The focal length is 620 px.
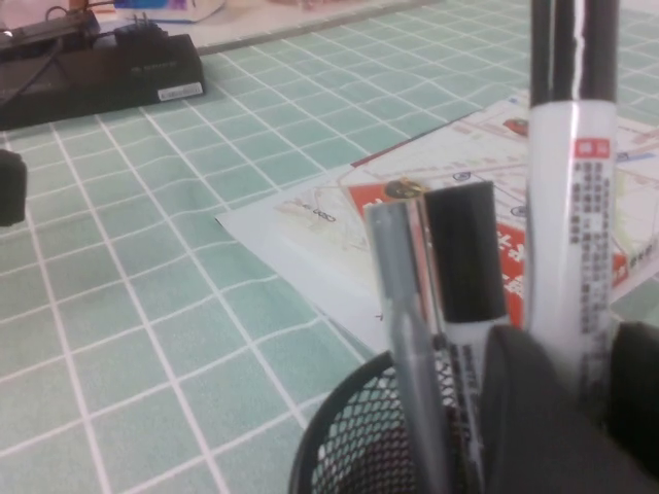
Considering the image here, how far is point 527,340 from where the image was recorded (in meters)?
0.104

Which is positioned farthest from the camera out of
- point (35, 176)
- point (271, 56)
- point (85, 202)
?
point (271, 56)

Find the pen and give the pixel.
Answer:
(565, 216)

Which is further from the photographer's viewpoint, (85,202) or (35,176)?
(35,176)

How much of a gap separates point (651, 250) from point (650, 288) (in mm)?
19

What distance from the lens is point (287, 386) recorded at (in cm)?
26.8

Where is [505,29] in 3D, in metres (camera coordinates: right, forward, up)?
(0.194, 0.661, 0.237)

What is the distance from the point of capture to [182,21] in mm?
767

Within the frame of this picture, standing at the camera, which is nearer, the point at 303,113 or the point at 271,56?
the point at 303,113

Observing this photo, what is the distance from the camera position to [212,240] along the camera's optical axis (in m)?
0.366

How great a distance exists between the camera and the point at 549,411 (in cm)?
8.2

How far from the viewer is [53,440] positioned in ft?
0.841

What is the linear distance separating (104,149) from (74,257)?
15.2cm

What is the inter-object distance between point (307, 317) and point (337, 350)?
0.093 ft

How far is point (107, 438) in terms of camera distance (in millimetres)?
254

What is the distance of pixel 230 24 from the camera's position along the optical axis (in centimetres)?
73.0

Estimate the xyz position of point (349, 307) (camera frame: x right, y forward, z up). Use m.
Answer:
(0.014, 0.302, -0.026)

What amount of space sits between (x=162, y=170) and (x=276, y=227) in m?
0.129
